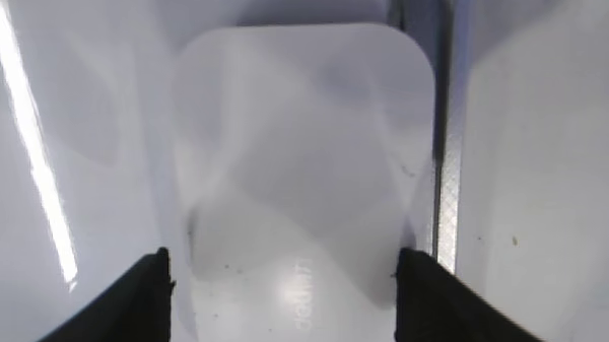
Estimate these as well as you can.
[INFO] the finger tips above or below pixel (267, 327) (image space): Above.
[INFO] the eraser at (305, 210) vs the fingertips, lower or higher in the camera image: Higher.
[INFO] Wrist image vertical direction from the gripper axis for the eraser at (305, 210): Up.
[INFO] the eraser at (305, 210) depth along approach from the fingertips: 1 centimetre.
